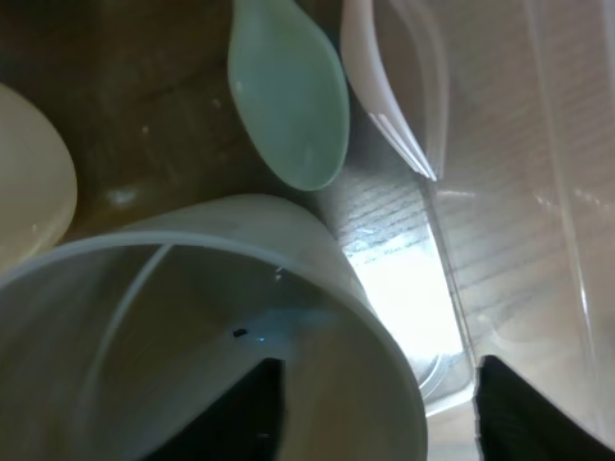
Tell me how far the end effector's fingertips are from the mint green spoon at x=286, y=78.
0.084 meters.
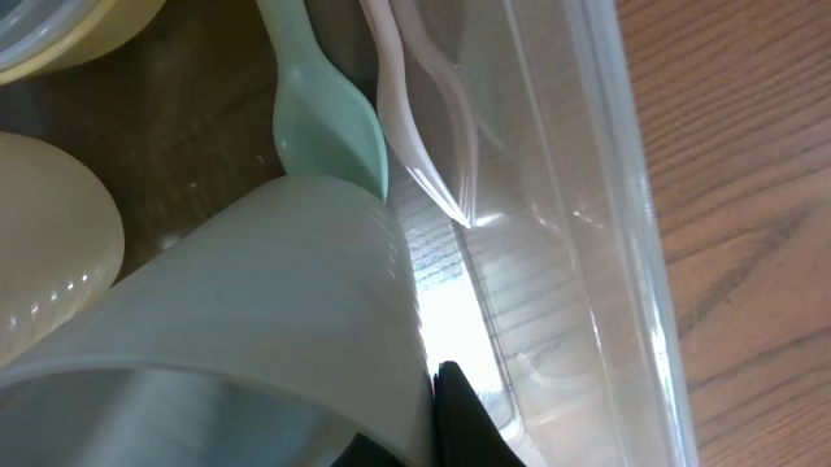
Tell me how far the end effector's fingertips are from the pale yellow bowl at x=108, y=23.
0.118 meters.
